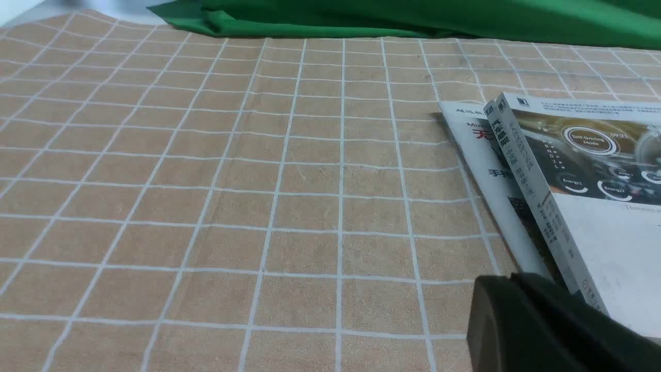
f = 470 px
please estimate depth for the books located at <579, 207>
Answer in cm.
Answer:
29.3 centimetres.
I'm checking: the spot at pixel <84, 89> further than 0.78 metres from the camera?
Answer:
No.
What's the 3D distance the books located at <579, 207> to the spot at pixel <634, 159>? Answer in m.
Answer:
0.083 metres.
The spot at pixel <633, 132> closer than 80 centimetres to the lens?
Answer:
Yes.
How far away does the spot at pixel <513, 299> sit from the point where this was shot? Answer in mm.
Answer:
100 millimetres.
